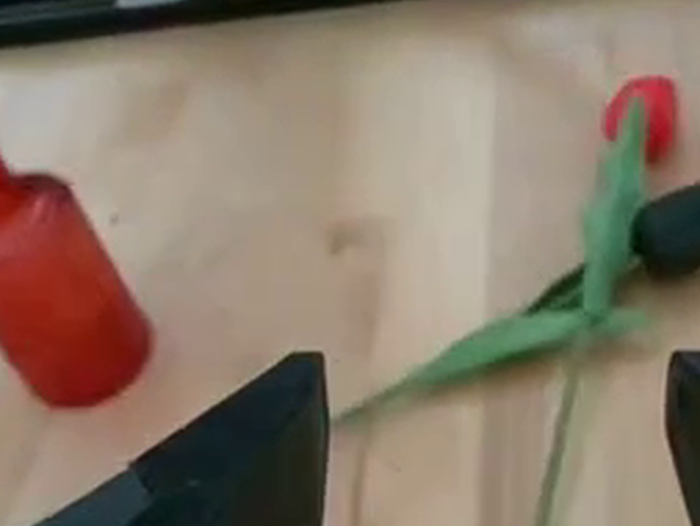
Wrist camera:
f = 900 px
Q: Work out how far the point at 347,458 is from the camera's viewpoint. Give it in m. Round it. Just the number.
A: 0.35
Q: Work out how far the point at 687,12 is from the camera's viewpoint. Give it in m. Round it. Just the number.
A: 0.50
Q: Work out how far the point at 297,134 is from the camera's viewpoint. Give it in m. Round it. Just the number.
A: 0.50
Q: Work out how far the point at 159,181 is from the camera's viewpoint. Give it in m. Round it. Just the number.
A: 0.50
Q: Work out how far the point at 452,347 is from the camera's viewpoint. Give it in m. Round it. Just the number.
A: 0.36
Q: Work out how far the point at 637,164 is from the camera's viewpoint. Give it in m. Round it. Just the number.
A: 0.37
